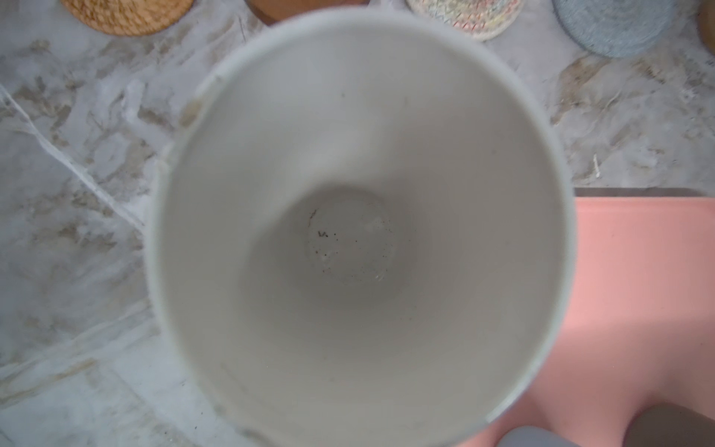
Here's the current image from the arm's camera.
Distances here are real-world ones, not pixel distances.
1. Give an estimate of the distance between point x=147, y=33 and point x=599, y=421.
Around 17.5 inches, point to point.
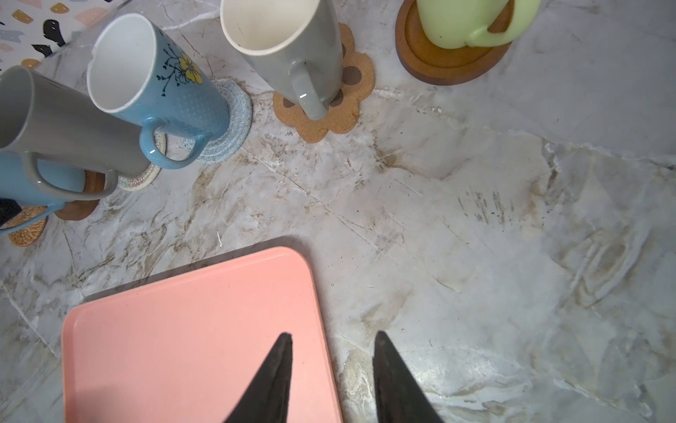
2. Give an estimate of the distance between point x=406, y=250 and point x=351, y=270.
Around 2.3 inches, point to point.
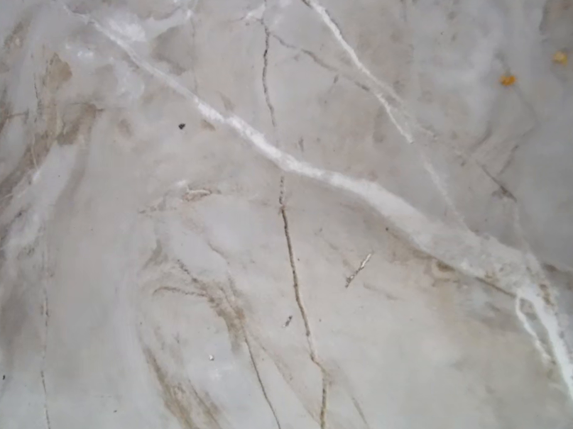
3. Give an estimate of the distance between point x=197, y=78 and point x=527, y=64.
Around 5.1 inches, point to point.
